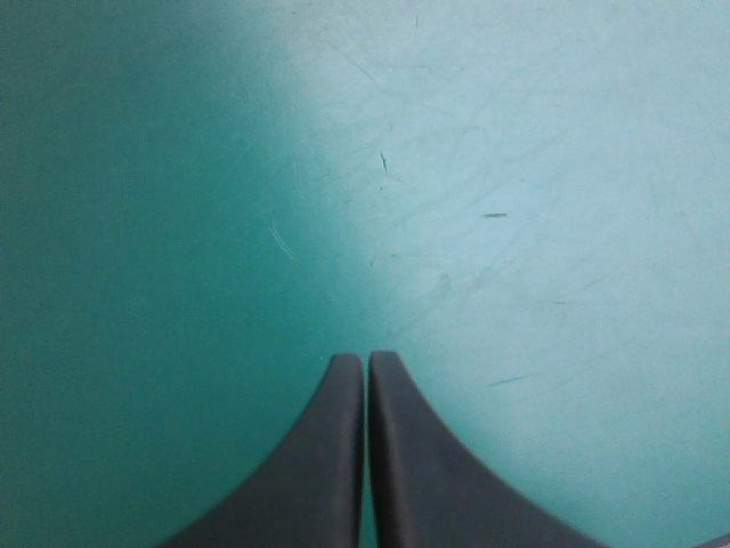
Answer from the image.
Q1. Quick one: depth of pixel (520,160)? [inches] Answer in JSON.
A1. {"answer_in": 8.9}

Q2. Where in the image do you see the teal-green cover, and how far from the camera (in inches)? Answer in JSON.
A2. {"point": [548, 227], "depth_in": 8.5}

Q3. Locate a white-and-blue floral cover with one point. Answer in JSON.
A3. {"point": null}

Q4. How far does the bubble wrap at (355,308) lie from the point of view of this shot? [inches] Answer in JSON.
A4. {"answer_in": null}

